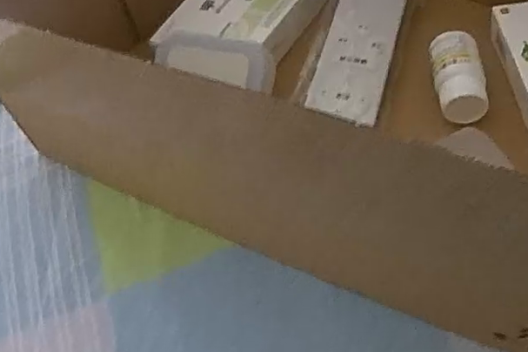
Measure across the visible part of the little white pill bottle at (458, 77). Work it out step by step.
Physical span ≈ 2.8 cm
Opposite edges: (432, 85), (485, 71)
Span in pixels = sqrt((485 - 432)^2 + (85 - 71)^2) = 55 px
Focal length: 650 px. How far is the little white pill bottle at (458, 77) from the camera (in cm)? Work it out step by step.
Distance from the camera = focal length * physical span / span in pixels = 650 * 2.8 / 55 = 33.1 cm
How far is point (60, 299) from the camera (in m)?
0.313
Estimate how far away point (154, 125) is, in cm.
24.6
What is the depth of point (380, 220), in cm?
22.6
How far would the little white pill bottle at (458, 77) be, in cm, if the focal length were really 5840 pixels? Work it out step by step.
Distance from the camera = focal length * physical span / span in pixels = 5840 * 2.8 / 55 = 297.3 cm
